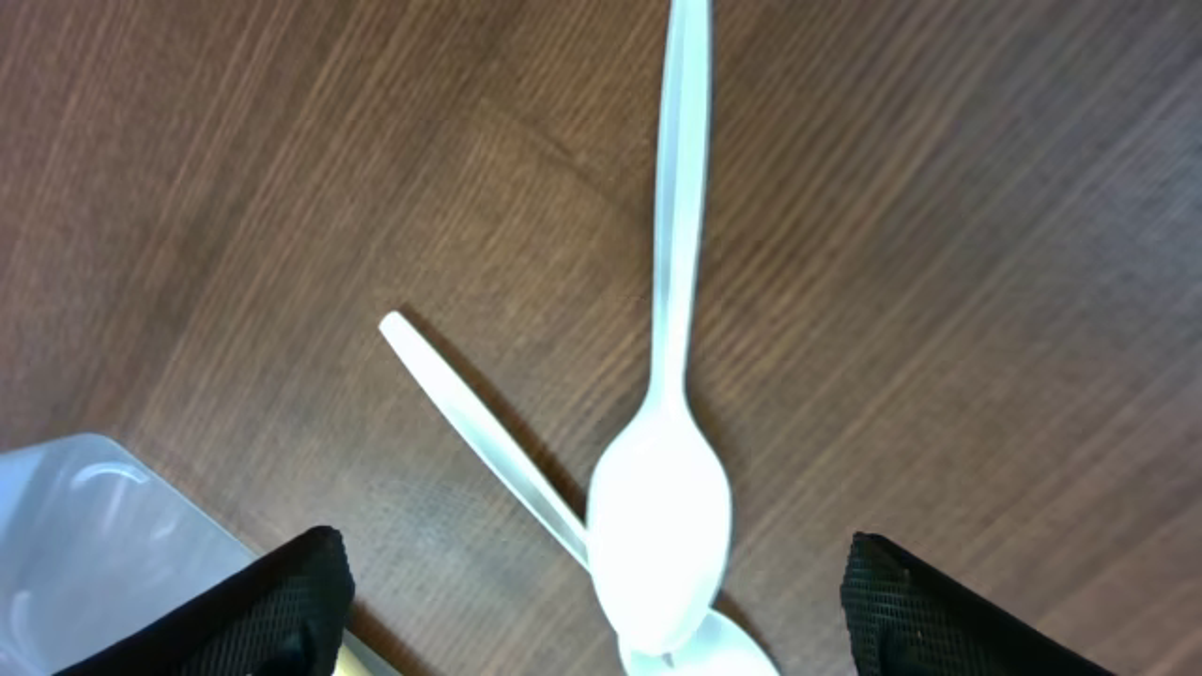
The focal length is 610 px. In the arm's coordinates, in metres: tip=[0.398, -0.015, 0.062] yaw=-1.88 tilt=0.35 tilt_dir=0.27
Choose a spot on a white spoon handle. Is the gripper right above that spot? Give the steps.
White spoon handle: pixel (682, 158)
Where the gripper would land: (645, 435)
Gap right in the image ≈ 0.008 m
Gap up in the image ≈ 0.071 m
Image right, in the arm's axes = (cos(yaw), sin(yaw)) = (cos(-1.88), sin(-1.88)) = (-0.304, -0.953)
Image up, in the arm's axes = (-sin(yaw), cos(yaw)) = (0.953, -0.304)
Move = gap right * image right + gap up * image up = 0.008 * (-0.304, -0.953) + 0.071 * (0.953, -0.304) = (0.065, -0.029) m
Target = tip + move = (0.398, -0.015) + (0.065, -0.029) = (0.463, -0.044) m
Length of the move = sqrt(0.065^2 + (-0.029)^2) = 0.071 m
Lined up (within 0.02 m)? 0.071 >= 0.02, so no
